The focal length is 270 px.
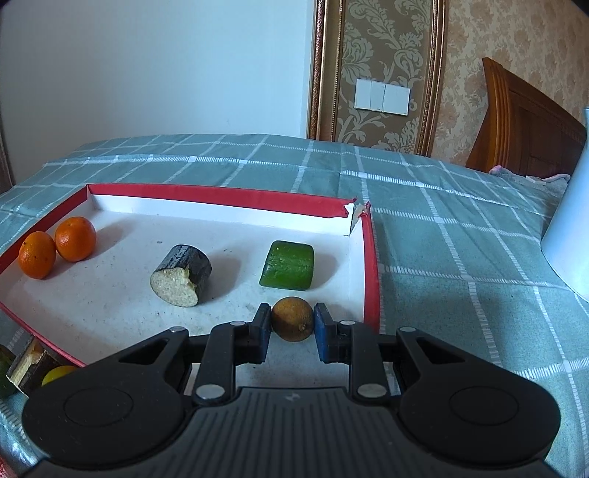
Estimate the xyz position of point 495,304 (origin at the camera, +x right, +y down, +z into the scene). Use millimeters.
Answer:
(174, 50, 185)

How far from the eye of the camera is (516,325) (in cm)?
16.6

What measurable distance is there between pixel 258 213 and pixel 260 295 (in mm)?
90

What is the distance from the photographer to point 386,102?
685 millimetres

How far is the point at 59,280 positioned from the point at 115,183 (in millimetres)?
131

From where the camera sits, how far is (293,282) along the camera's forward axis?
0.182 m

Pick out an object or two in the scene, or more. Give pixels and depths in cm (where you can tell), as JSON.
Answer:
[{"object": "shallow tray", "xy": [371, 265], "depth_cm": 17.1}, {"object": "green checked bedspread", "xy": [460, 265], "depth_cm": 22.8}, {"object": "wall switch plate", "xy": [378, 96], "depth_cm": 67.4}, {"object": "wooden headboard", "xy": [523, 125]}, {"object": "dark-skinned cut chunk", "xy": [182, 275], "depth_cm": 15.7}, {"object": "small brown round fruit", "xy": [293, 319], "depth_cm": 12.7}]

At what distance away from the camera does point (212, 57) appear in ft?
2.087

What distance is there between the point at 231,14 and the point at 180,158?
53.0cm

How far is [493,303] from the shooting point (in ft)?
0.613

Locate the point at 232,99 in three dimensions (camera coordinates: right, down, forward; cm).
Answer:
(-17.3, -43.4, 72.1)

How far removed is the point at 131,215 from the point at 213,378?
0.868 ft

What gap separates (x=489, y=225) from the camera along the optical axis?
296 millimetres

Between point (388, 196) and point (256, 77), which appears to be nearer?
point (388, 196)

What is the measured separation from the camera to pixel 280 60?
667mm

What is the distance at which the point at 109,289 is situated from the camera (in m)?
0.180

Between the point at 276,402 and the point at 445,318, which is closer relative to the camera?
the point at 276,402
